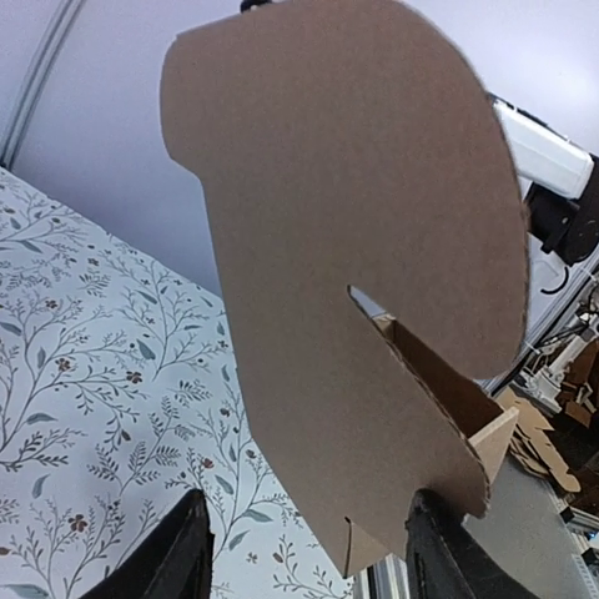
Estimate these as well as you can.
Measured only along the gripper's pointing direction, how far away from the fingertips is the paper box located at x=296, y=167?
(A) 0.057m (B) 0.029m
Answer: B
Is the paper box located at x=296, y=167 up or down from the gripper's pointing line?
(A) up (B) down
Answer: A
